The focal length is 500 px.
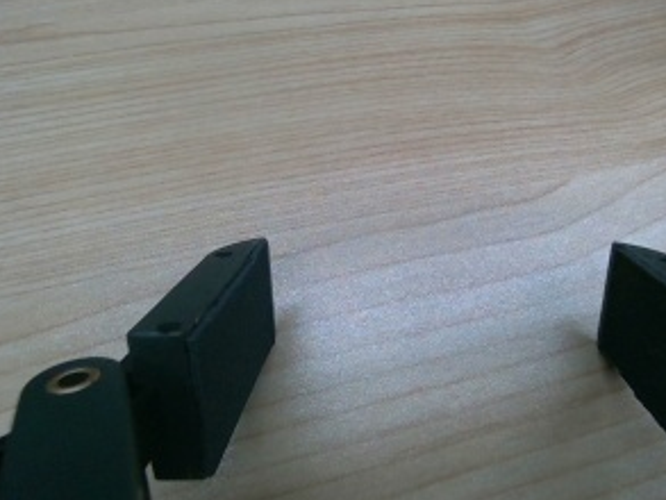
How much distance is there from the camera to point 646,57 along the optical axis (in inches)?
5.50

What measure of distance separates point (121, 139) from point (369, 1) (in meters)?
0.09

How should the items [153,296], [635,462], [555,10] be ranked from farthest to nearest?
[555,10], [153,296], [635,462]

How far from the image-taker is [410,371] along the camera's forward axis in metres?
0.10

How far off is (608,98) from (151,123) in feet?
0.42

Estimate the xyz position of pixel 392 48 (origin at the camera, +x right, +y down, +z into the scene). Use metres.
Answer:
(0.018, -0.062, 0.149)

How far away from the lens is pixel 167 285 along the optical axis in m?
0.12

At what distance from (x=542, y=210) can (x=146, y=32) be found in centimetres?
13.1

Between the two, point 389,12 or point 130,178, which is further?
point 389,12

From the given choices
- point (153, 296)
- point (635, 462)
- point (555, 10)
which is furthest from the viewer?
point (555, 10)

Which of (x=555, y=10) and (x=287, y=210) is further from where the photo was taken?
(x=555, y=10)

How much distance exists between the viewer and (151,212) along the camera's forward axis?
0.13 metres

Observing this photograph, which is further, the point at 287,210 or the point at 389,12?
the point at 389,12

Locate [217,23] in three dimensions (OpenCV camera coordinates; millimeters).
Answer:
(-36, -72, 161)

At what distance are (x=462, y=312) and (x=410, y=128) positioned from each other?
54 mm

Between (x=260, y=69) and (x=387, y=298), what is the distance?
0.08 meters

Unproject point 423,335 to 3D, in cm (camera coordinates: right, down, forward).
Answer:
(2.0, 1.9, 10.7)

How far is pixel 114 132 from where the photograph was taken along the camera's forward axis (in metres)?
0.14

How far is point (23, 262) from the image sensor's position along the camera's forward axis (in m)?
0.12

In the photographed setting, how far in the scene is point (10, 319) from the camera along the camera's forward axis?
0.12 metres

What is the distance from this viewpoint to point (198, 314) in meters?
0.07

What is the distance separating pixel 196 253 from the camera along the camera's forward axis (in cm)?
12.2

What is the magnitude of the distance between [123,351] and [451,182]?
0.09m
